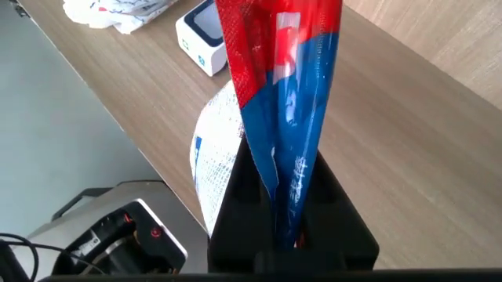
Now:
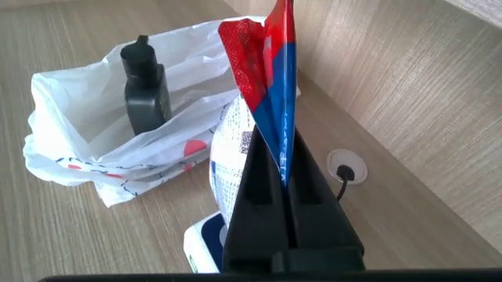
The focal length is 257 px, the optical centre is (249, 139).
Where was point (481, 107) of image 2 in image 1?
out of view
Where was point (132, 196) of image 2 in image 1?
[141, 26]
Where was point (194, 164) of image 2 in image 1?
[173, 5]
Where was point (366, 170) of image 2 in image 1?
out of view
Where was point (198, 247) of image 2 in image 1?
[183, 26]
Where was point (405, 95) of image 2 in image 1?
out of view
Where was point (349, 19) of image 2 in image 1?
out of view
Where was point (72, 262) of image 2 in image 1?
[121, 62]
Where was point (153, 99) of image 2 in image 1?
out of view
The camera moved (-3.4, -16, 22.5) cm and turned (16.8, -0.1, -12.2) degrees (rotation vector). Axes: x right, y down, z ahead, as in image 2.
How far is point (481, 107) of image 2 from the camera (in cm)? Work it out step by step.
In image 1: out of view, so can't triangulate
Depth ≈ 26.1 cm
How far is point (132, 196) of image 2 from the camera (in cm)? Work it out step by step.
In image 1: (141, 26)
Lens distortion: small
Corrected for the turn = (141, 26) rotated by (-16.8, 0.1, 12.2) degrees = (167, 89)
Shift in y = 89 − 196 = -107 px
Pixels from centre = 89 − 139 = -50 px
Depth = (focal length × move down − pixels from centre × move ahead) ÷ shift = (257 × (-16) − (-50) × 22.5) ÷ (-107) = (-4112 − (-1125)) ÷ (-107) = -2987 ÷ (-107) = 27.9 cm
